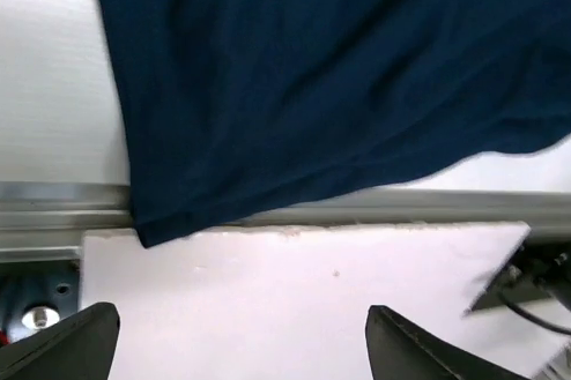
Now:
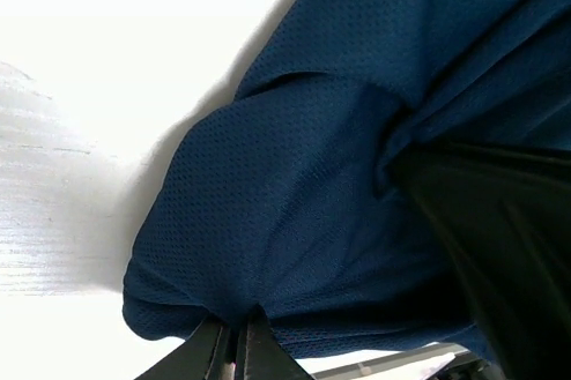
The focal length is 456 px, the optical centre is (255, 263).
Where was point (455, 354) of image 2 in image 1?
[528, 220]
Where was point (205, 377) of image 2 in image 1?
on the gripper
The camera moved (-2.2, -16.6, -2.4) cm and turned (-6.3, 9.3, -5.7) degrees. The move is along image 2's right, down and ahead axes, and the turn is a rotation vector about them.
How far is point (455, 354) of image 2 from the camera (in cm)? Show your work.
Same point in image 1: (528, 220)
Lens distortion: small
Corrected for the turn = (528, 220) rotated by (6.3, -9.3, 5.7) degrees = (443, 196)
Parallax in y = 196 - 354 = -158 px
Pixels from centre = 196 - 263 = -67 px
Depth = (focal length · move down - pixels from centre · move ahead) / parallax = (456 · (-16.6) - (-67) · (-2.4)) / (-158) = (-7569.6 - 160.8) / (-158) = -7730.4 / (-158) = 48.9 cm
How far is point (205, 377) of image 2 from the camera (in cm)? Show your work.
Same point in image 1: it moves with the camera, so can't triangulate
Estimated depth ≈ 8.6 cm
